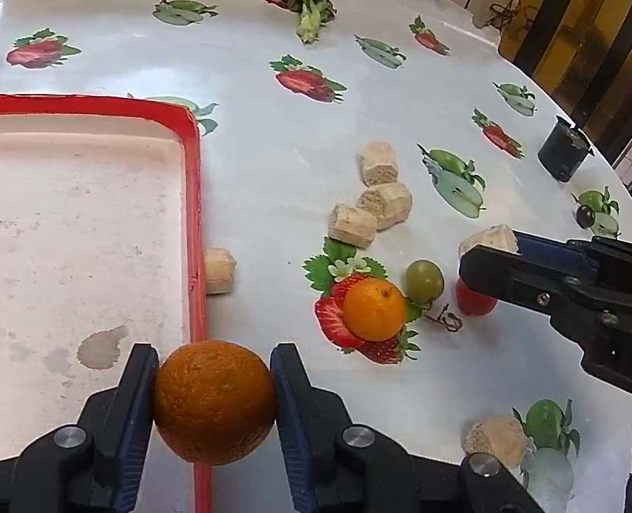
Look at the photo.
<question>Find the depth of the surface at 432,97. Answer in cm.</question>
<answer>49.6 centimeters</answer>
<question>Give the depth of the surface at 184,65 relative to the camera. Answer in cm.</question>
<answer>35.9 centimeters</answer>
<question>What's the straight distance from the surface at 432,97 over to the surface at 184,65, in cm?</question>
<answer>30.4 centimeters</answer>
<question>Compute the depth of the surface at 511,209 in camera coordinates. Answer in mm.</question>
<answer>396 millimeters</answer>
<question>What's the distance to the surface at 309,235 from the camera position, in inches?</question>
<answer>10.8 inches</answer>
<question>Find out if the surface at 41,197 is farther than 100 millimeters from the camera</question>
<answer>yes</answer>
